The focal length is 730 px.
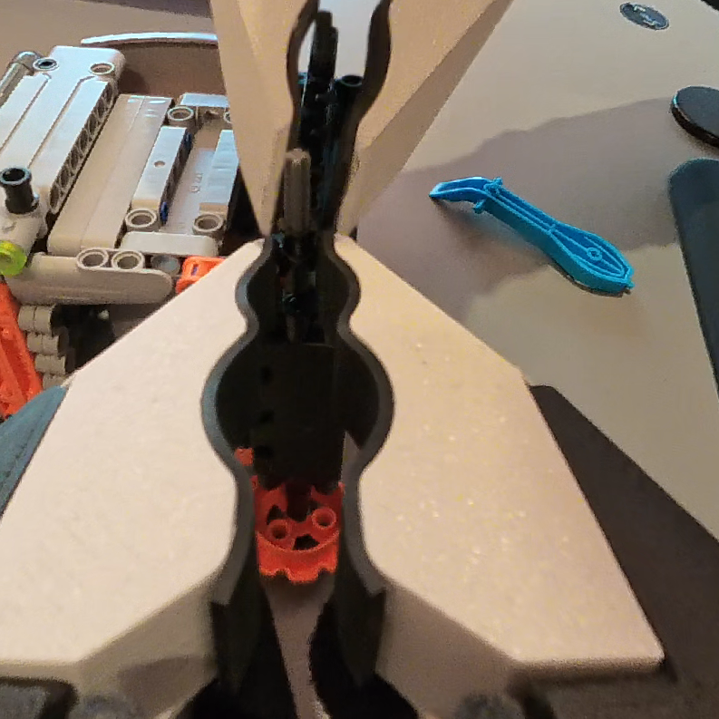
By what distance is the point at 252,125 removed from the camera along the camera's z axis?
0.145 metres

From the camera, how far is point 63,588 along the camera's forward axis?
0.069 metres

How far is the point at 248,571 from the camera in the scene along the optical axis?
0.075m

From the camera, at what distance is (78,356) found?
7.03 inches

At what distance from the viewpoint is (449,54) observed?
14.2cm

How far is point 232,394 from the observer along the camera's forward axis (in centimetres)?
10.0

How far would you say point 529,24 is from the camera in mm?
484

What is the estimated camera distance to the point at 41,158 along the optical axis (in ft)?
0.552
